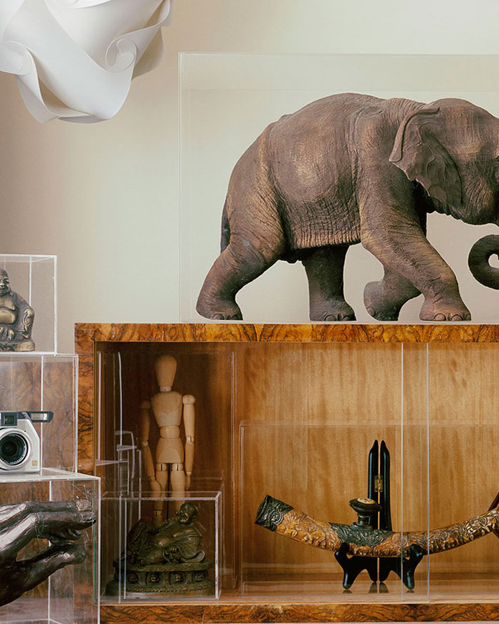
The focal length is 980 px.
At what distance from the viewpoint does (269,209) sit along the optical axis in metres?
1.32

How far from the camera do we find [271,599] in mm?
1231

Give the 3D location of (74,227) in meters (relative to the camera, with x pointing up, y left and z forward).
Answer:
(0.13, 0.28, 1.58)

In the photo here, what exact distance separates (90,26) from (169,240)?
1.24 feet

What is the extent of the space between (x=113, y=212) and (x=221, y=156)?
275 mm

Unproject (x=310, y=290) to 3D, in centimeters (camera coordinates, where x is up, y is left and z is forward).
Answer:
(3, -8, 138)

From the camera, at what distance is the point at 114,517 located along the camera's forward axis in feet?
4.08

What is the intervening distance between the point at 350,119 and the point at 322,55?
0.49 feet

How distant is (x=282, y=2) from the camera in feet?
5.38

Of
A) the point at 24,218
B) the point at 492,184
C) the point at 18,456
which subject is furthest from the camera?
the point at 24,218

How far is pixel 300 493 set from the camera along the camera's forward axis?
137 cm

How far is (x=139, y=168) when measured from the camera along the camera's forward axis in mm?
1598

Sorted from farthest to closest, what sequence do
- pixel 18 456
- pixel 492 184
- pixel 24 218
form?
pixel 24 218 > pixel 492 184 > pixel 18 456

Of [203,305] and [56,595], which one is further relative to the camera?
[203,305]

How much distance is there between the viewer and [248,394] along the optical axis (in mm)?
1407

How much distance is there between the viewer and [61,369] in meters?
1.18

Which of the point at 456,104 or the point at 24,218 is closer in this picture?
the point at 456,104

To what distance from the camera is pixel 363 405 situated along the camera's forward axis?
4.65 ft

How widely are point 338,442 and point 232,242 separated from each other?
308 millimetres

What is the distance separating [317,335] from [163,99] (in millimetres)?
571

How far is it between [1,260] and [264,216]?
14.2 inches

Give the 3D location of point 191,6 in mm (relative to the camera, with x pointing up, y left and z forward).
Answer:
(486, 95, 1628)
